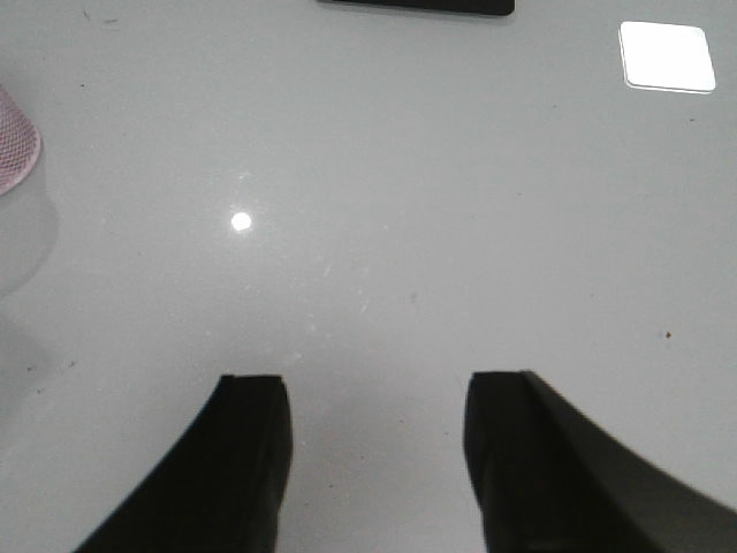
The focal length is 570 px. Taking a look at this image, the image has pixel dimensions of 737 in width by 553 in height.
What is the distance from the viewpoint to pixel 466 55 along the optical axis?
0.44 m

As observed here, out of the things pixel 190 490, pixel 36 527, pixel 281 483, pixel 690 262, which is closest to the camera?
pixel 190 490

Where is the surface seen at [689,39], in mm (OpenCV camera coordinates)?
(254, -175, 447)

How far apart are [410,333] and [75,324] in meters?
0.20

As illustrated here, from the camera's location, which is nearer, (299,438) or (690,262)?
(299,438)

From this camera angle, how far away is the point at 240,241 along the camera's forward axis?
36.0 centimetres

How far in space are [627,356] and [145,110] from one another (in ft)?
1.17

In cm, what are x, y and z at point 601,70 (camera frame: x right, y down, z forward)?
(17.8, -14.5, 43.1)

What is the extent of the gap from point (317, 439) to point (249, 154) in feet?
0.65

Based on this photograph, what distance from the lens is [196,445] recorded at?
86 millimetres

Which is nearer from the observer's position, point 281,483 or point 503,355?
point 281,483

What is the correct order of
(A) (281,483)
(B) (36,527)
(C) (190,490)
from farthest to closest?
1. (B) (36,527)
2. (A) (281,483)
3. (C) (190,490)

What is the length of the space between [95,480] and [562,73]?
0.41m

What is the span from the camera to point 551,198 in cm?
37.7

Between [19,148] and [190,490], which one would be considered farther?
[19,148]

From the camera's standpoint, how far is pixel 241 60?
0.43m

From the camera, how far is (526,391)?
0.10 metres

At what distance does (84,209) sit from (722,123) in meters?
0.44

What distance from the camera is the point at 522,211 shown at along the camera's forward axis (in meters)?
0.37

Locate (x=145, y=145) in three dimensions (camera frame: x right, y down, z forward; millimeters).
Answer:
(-152, -81, 394)

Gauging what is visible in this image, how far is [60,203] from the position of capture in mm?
372

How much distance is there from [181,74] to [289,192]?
13.7 centimetres

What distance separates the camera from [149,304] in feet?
1.11
